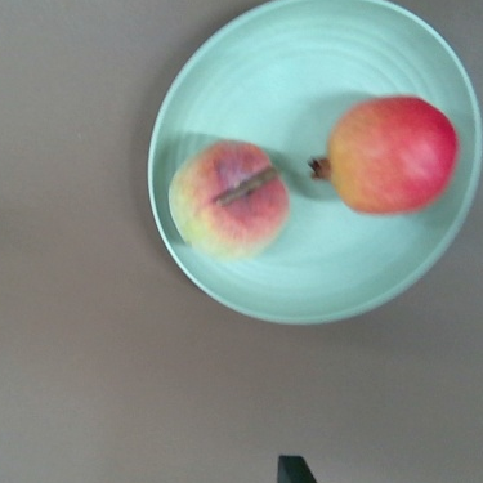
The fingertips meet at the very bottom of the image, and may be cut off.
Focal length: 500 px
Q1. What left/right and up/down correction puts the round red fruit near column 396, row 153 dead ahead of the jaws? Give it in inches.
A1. 5.7 inches right, then 4.8 inches up

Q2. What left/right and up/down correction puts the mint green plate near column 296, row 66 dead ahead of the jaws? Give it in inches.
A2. 3.9 inches right, then 7.4 inches up

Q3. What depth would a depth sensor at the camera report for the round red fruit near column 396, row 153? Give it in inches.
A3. 11.3 inches

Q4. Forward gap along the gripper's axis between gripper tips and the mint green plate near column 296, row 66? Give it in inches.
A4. 7.6 inches

